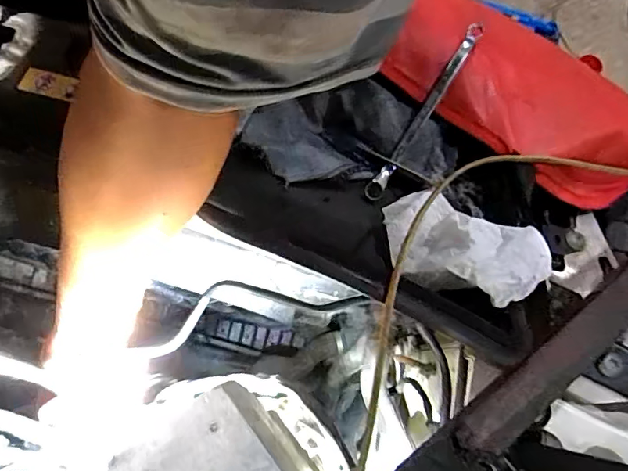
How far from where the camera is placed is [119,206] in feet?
0.925

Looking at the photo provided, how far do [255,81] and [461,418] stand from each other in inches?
9.18

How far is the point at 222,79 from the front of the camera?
24.5 centimetres

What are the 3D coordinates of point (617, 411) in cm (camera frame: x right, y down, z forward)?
(23.1, 13.5, 39.1)

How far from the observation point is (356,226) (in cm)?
38.6

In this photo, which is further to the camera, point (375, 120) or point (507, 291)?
point (375, 120)

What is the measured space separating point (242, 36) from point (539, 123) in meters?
0.293

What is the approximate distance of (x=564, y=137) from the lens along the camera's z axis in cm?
41.7

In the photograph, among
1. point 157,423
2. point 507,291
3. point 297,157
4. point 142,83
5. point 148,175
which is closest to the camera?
point 142,83

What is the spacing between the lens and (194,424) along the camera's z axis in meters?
0.309

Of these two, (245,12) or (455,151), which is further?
(455,151)

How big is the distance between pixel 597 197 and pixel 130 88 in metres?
0.388

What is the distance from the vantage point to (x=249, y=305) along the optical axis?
1.709 feet

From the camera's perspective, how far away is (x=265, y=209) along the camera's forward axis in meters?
0.367

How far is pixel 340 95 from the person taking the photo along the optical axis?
433 mm

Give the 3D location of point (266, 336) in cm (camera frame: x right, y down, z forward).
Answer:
(-9.4, 19.7, 95.0)

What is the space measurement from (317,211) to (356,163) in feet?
0.214

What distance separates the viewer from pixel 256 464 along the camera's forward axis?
308 mm

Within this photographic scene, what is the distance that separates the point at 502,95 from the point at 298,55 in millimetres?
243

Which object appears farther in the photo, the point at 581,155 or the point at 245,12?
the point at 581,155

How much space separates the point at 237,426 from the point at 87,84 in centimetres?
22.9

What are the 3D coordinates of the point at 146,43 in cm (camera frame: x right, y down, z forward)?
(-7.9, -9.0, 22.3)

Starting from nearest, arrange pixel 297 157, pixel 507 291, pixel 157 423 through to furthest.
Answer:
1. pixel 507 291
2. pixel 297 157
3. pixel 157 423
